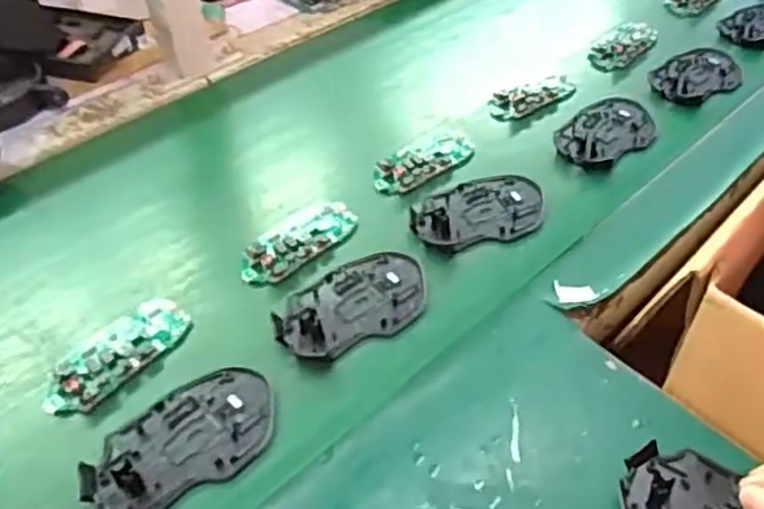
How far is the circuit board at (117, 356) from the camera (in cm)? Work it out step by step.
Edge pixels: (43, 410), (181, 308)
Physical span ~ 11.5 cm
Span in the image = sqrt((181 - 43)**2 + (410 - 308)**2) = 172 px
Focal length ~ 740 px
Depth = focal length * physical span / span in the image = 740 * 11.5 / 172 = 49.5 cm
